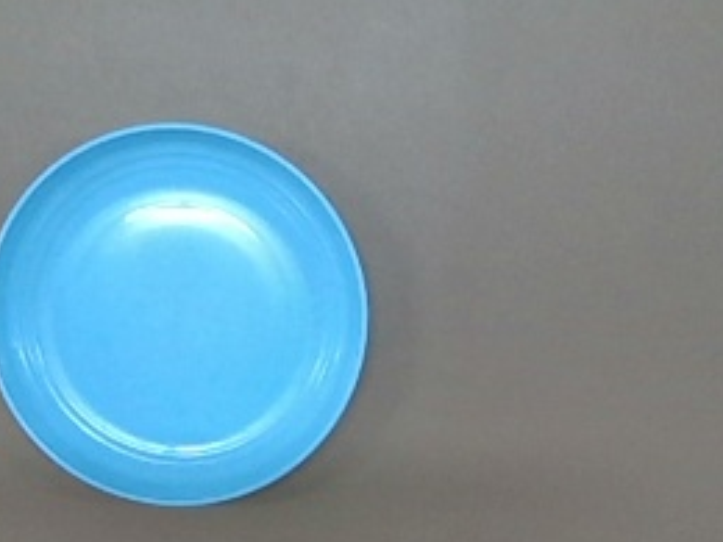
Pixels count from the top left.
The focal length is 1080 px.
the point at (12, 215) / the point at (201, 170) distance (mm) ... 98
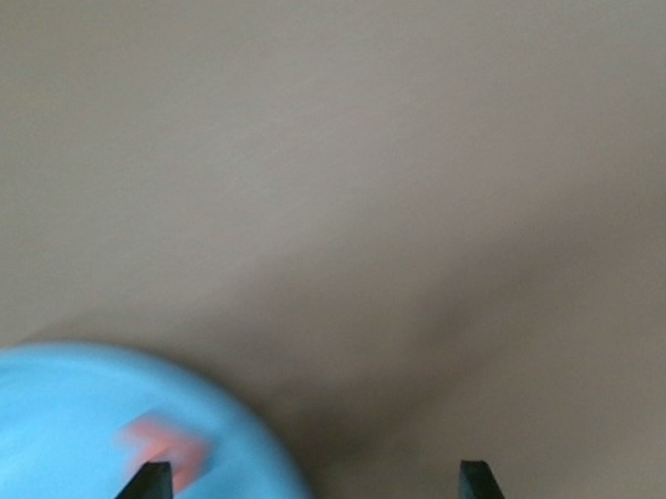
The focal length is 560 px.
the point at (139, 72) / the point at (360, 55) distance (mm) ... 91
